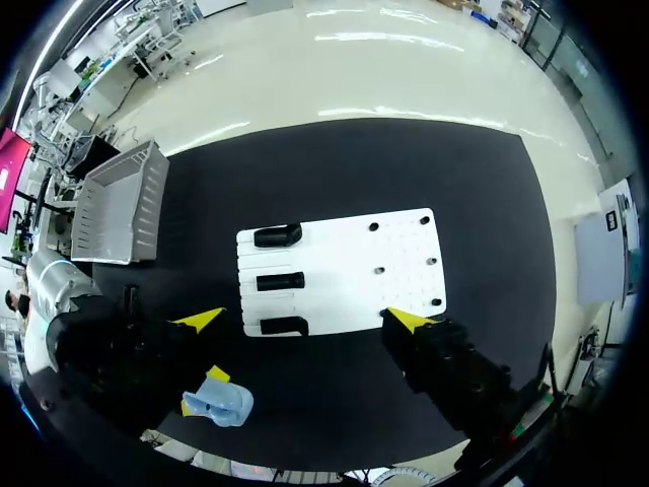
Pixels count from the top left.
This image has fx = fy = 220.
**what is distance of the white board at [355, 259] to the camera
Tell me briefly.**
I'd say 286 millimetres.

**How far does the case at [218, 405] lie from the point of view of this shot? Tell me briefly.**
The camera is 87 millimetres from the case at [218, 405].

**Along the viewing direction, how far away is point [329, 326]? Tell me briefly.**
Estimated at 271 millimetres.

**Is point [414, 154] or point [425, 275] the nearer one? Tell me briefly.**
Pretty sure it's point [425, 275].

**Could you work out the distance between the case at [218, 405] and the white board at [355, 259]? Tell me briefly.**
About 239 millimetres.

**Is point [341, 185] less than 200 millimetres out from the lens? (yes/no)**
no

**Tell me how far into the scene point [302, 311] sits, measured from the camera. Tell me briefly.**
Estimated at 279 millimetres.

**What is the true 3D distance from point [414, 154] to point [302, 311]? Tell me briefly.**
My estimate is 305 millimetres.

